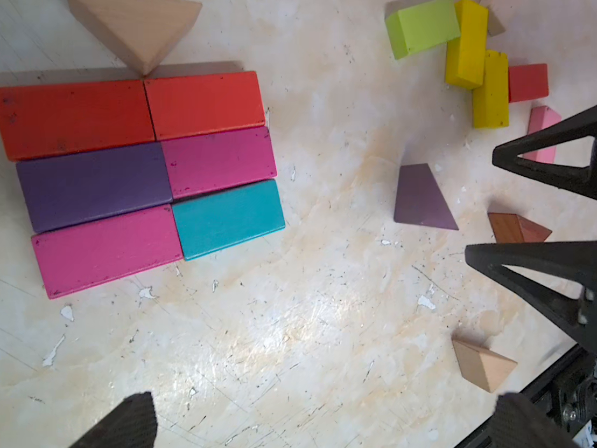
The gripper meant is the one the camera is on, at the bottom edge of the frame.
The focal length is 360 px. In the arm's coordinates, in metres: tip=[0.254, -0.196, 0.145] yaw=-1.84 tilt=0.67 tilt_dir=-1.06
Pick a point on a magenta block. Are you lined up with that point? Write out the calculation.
Magenta block: at (216, 161)
Spot straight below the gripper: (208, 301)
Gap right in the picture ≈ 0.002 m
Gap up in the picture ≈ 0.075 m
Picture right, in the arm's axes = (cos(yaw), sin(yaw)) = (cos(-1.84), sin(-1.84)) = (-0.266, -0.964)
Picture up, in the arm's axes = (-sin(yaw), cos(yaw)) = (0.964, -0.266)
Move = gap right · picture right + gap up · picture up = 0.002 · (-0.266, -0.964) + 0.075 · (0.964, -0.266) = (0.072, -0.022) m
New position = tip + move = (0.254, -0.196) + (0.072, -0.022) = (0.326, -0.218) m
Length of the move = √(0.072² + (-0.022)²) = 0.075 m
Lined up (within 0.02 m)? 0.075 ≥ 0.02, so no
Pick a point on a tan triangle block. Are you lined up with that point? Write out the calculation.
Tan triangle block: at (138, 24)
Spot straight below the gripper: (208, 301)
Gap right in the picture ≈ -0.037 m
Gap up in the picture ≈ 0.130 m
Picture right, in the arm's axes = (cos(yaw), sin(yaw)) = (cos(-1.84), sin(-1.84)) = (-0.266, -0.964)
Picture up, in the arm's axes = (-sin(yaw), cos(yaw)) = (0.964, -0.266)
Move = gap right · picture right + gap up · picture up = -0.037 · (-0.266, -0.964) + 0.130 · (0.964, -0.266) = (0.135, 0.001) m
New position = tip + move = (0.254, -0.196) + (0.135, 0.001) = (0.389, -0.195) m
Length of the move = √(0.135² + 0.001²) = 0.135 m
Lined up (within 0.02 m)? 0.135 ≥ 0.02, so no
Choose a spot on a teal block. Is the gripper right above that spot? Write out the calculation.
Teal block: at (224, 219)
Spot straight below the gripper: (208, 301)
Gap right in the picture ≈ 0.006 m
Gap up in the picture ≈ 0.045 m
Picture right, in the arm's axes = (cos(yaw), sin(yaw)) = (cos(-1.84), sin(-1.84)) = (-0.266, -0.964)
Picture up, in the arm's axes = (-sin(yaw), cos(yaw)) = (0.964, -0.266)
Move = gap right · picture right + gap up · picture up = 0.006 · (-0.266, -0.964) + 0.045 · (0.964, -0.266) = (0.042, -0.018) m
New position = tip + move = (0.254, -0.196) + (0.042, -0.018) = (0.296, -0.214) m
Length of the move = √(0.042² + (-0.018)²) = 0.046 m
Lined up (within 0.02 m)? 0.046 ≥ 0.02, so no
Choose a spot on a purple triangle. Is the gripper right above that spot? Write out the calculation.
Purple triangle: at (421, 206)
Spot straight below the gripper: (208, 301)
Gap right in the picture ≈ 0.144 m
Gap up in the picture ≈ 0.051 m
Picture right, in the arm's axes = (cos(yaw), sin(yaw)) = (cos(-1.84), sin(-1.84)) = (-0.266, -0.964)
Picture up, in the arm's axes = (-sin(yaw), cos(yaw)) = (0.964, -0.266)
Move = gap right · picture right + gap up · picture up = 0.144 · (-0.266, -0.964) + 0.051 · (0.964, -0.266) = (0.011, -0.152) m
New position = tip + move = (0.254, -0.196) + (0.011, -0.152) = (0.265, -0.348) m
Length of the move = √(0.011² + (-0.152)²) = 0.152 m
Lined up (within 0.02 m)? 0.152 ≥ 0.02, so no
